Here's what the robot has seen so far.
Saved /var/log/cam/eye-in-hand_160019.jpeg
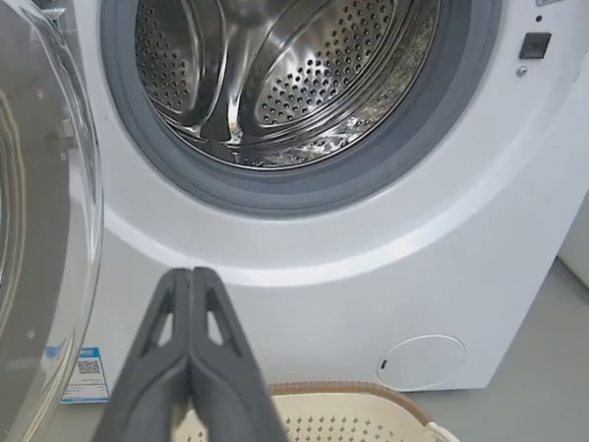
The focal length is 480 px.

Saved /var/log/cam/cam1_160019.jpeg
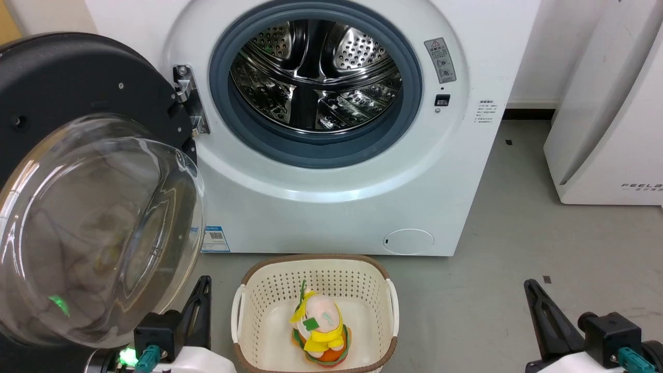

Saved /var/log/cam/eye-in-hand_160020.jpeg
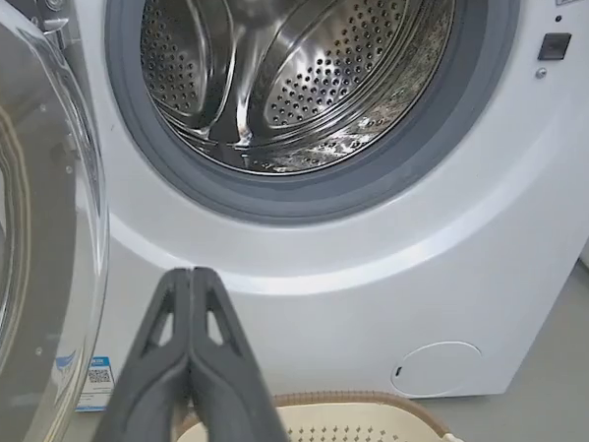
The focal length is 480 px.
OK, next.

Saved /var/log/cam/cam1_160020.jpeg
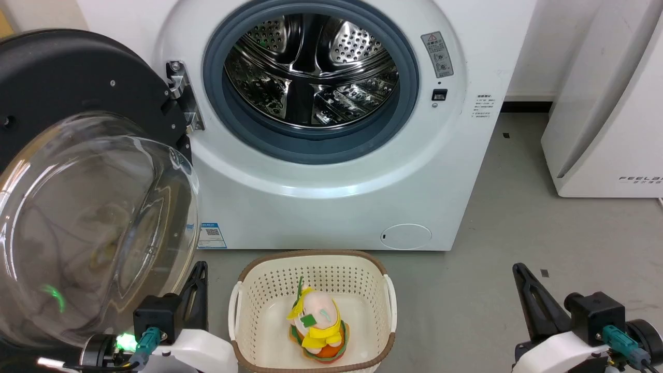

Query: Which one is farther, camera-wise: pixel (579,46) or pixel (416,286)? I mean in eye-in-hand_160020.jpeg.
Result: pixel (416,286)
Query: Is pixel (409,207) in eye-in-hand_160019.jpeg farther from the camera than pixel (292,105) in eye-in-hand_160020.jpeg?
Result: No.
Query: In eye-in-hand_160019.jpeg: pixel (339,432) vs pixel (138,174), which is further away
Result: pixel (339,432)
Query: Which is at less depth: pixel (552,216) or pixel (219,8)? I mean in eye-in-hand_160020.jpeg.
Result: pixel (552,216)
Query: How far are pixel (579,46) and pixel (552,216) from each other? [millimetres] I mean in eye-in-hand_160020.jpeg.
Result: 160
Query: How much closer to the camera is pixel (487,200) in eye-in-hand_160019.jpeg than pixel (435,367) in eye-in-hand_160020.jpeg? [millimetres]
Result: 114
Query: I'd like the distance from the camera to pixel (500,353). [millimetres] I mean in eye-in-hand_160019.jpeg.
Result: 669
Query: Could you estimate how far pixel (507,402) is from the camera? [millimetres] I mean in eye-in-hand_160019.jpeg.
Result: 730
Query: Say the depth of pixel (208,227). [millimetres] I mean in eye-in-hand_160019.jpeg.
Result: 507
